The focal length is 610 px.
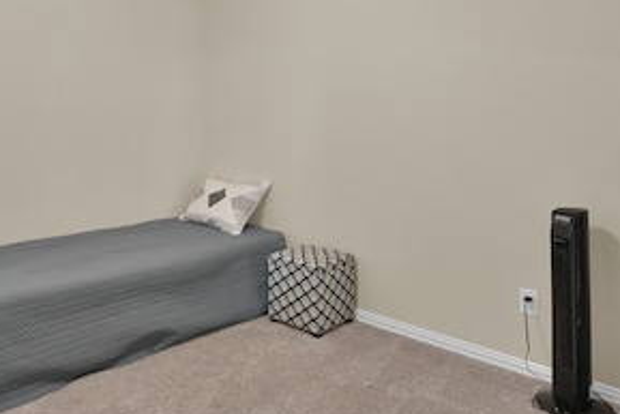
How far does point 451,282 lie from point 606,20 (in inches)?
56.2

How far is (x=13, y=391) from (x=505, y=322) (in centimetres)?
227

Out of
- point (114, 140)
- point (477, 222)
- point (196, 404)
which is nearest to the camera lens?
point (196, 404)

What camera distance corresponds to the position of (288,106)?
3829 mm

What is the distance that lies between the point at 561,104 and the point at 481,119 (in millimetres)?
364

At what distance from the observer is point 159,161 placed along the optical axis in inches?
165

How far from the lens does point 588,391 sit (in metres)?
2.77

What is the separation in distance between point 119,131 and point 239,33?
1071mm

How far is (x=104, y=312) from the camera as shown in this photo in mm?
2920

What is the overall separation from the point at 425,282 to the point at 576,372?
0.86 m

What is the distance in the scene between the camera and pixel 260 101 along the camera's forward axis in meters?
4.00

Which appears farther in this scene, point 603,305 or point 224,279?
point 224,279

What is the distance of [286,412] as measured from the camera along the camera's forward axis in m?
2.67

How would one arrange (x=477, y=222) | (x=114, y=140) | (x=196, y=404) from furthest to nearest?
(x=114, y=140) > (x=477, y=222) > (x=196, y=404)

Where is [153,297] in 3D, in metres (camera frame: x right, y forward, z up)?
(-0.82, 3.15, -0.45)

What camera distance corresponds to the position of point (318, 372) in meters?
3.06

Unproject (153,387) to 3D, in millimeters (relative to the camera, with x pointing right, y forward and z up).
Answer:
(-723, 2819, -792)

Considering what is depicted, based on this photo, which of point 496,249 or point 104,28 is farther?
point 104,28

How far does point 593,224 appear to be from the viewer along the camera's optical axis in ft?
9.41

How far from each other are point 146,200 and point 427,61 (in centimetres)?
212

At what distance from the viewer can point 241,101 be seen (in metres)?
4.12

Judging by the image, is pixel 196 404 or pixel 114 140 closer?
pixel 196 404

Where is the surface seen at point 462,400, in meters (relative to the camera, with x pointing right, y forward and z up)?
(0.61, 2.87, -0.79)
